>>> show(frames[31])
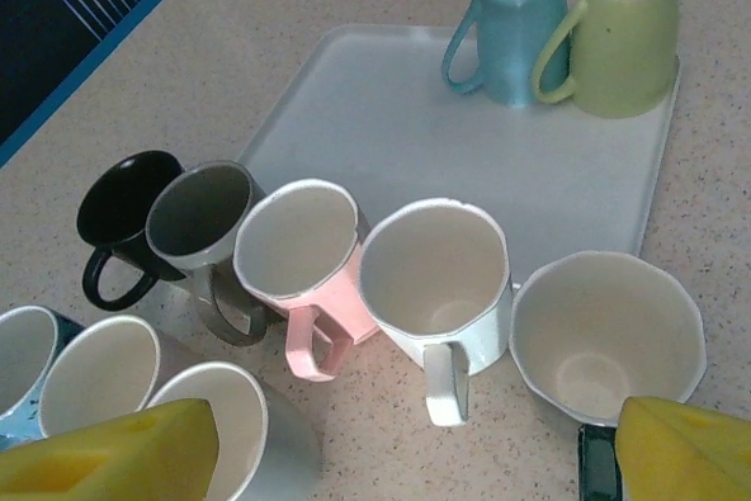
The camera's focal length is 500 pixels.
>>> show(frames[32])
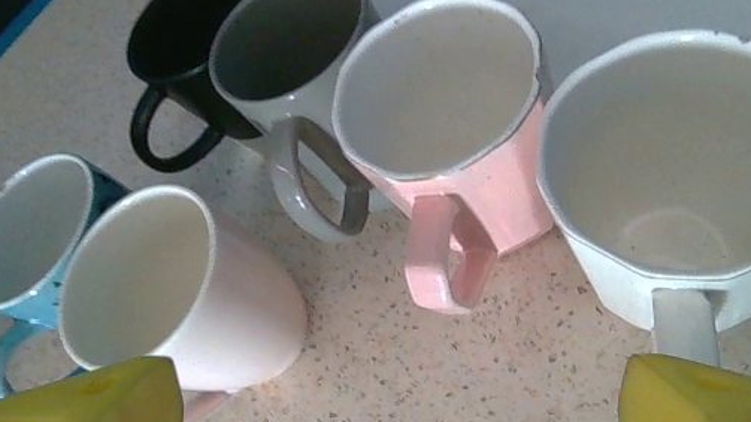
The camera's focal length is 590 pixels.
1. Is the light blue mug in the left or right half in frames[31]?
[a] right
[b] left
[a] right
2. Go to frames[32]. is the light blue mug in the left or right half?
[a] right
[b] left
[b] left
